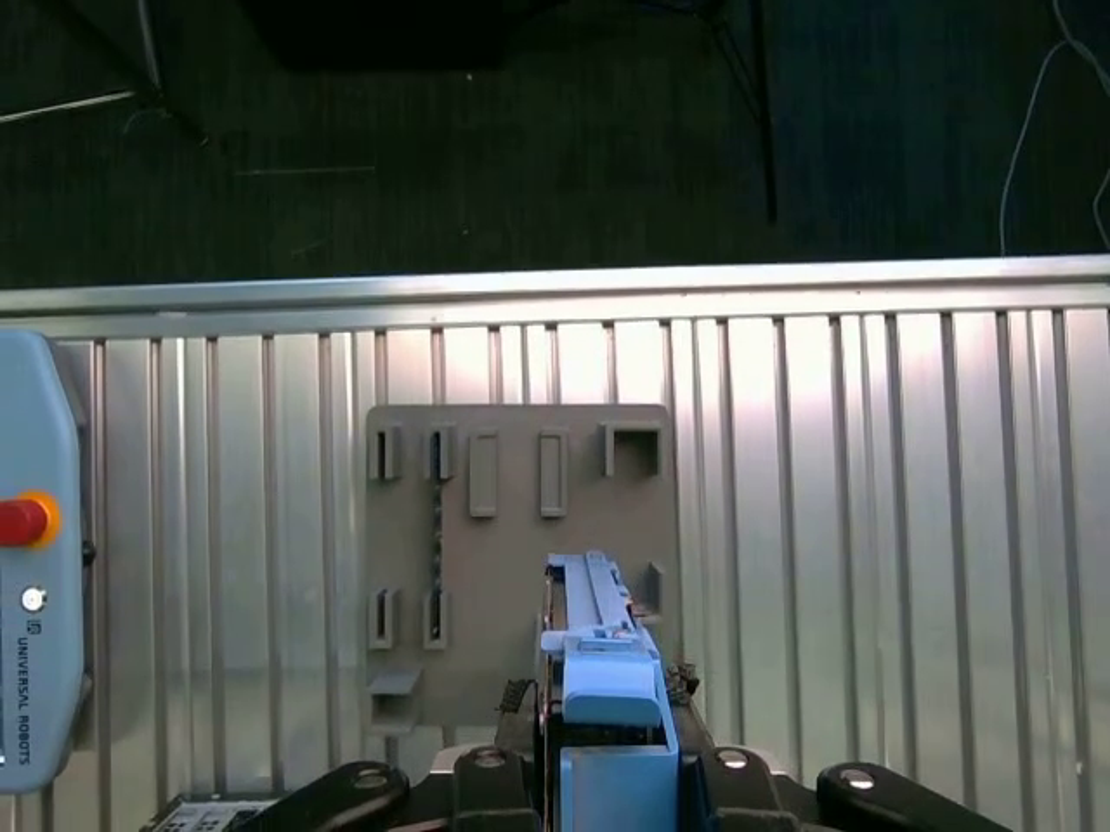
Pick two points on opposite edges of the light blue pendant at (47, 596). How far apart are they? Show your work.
True size ≈ 28.3 cm
Endpoints: (47, 340), (47, 786)
Apparent size = 786 − 340 = 446 px
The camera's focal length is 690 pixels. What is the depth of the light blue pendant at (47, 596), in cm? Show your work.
Depth = focal length × true size ÷ apparent size = 690 × 28.3 ÷ 446 = 43.8 cm
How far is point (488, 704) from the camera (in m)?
0.463
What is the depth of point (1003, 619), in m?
0.474
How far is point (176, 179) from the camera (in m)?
1.294
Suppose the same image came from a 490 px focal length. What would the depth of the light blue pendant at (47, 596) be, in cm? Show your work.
Depth = focal length × true size ÷ apparent size = 490 × 28.3 ÷ 446 = 31.1 cm
